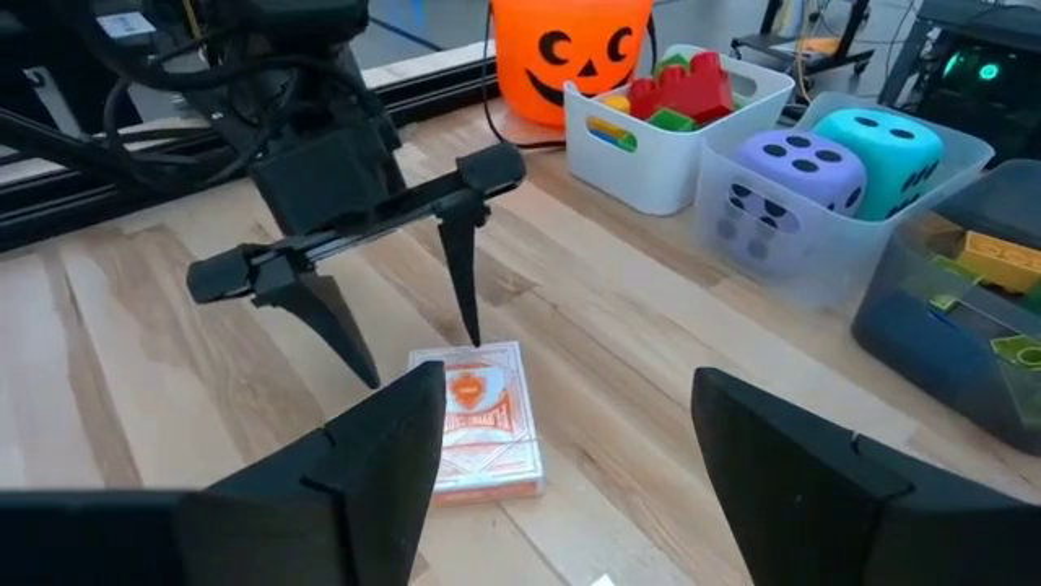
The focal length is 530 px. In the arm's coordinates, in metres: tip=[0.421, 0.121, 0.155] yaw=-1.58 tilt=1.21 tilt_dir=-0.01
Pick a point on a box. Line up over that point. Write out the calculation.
Box: pixel (490, 471)
Where the gripper would land: below the image
Gap right in the image ≈ -0.028 m
Gap up in the image ≈ 0.068 m
Image right, in the arm's axes = (cos(yaw), sin(yaw)) = (cos(-1.58), sin(-1.58)) = (-0.009, -1.000)
Image up, in the arm's axes = (-sin(yaw), cos(yaw)) = (1.000, -0.009)
Move = gap right * image right + gap up * image up = -0.028 * (-0.009, -1.000) + 0.068 * (1.000, -0.009) = (0.068, 0.027) m
Target = tip + move = (0.421, 0.121) + (0.068, 0.027) = (0.489, 0.148) m
Length of the move = sqrt(0.068^2 + 0.027^2) = 0.073 m
Lined up to begin with (within 0.02 m)? 0.073 >= 0.02, so no
